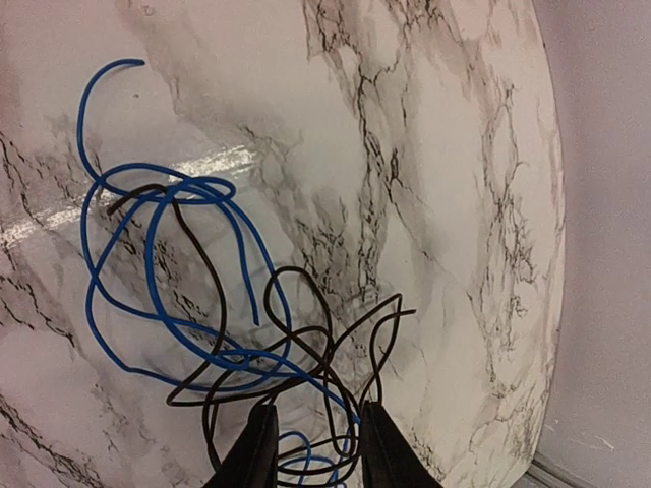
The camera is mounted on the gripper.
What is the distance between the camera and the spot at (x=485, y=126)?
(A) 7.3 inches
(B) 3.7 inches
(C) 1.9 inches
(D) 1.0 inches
A
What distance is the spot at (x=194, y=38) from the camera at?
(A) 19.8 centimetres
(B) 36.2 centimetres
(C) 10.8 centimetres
C
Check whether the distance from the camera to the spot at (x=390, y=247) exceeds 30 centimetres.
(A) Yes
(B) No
B
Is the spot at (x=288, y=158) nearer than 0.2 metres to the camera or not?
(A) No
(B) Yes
B
